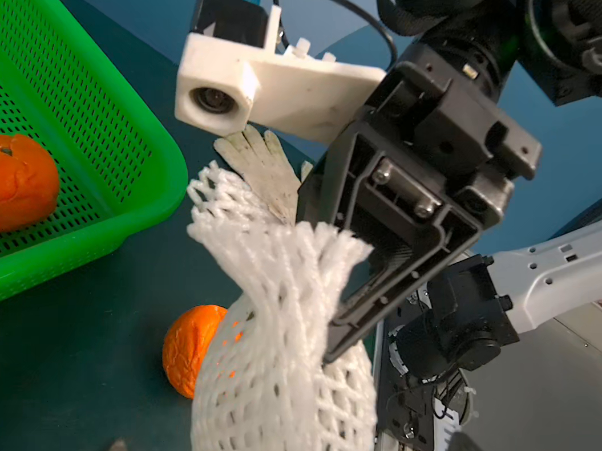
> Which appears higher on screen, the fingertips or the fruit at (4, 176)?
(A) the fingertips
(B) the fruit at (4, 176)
(B)
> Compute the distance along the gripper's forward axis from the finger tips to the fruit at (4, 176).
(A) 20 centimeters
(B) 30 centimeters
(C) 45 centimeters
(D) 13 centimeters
(A)
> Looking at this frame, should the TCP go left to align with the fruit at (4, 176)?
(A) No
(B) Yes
(B)
